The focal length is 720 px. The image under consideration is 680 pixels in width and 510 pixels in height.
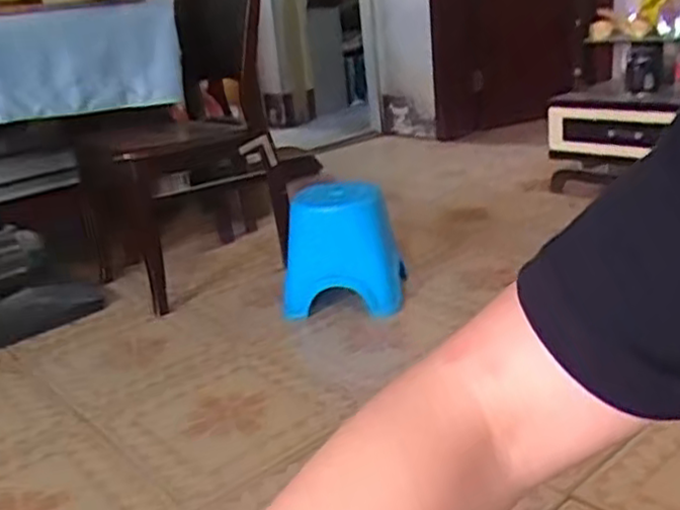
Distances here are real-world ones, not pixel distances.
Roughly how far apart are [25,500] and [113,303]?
947mm

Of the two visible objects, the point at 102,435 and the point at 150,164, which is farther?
the point at 150,164

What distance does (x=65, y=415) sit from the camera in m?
1.518

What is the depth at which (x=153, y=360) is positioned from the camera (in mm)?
1722

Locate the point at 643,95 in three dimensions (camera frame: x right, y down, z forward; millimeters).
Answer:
(1125, -592, 2683)

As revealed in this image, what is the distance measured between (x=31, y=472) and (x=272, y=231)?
156.0 centimetres

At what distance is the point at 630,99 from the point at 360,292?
1492 millimetres

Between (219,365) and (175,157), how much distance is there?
0.732 m

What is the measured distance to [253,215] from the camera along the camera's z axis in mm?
2912

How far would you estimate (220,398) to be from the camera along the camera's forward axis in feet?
4.951

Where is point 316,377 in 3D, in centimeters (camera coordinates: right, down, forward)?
(-5.2, 27.1, 159.0)

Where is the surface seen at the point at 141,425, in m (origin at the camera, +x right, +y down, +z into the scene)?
(-0.396, 0.339, 1.437)

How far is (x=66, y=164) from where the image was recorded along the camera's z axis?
261.6 cm

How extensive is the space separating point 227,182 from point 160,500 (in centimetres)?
119.1

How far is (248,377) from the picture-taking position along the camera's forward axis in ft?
5.249

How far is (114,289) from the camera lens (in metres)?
2.225

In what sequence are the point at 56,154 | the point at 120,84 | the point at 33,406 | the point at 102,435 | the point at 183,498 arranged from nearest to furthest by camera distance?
the point at 183,498 → the point at 102,435 → the point at 33,406 → the point at 120,84 → the point at 56,154

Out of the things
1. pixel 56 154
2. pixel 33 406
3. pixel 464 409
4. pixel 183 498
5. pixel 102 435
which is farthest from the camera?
pixel 56 154

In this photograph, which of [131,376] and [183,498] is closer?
[183,498]

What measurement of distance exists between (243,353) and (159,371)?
19.7 centimetres

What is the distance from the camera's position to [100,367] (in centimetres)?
169.4

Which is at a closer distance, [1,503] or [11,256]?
[1,503]

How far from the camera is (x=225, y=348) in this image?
174.2 cm
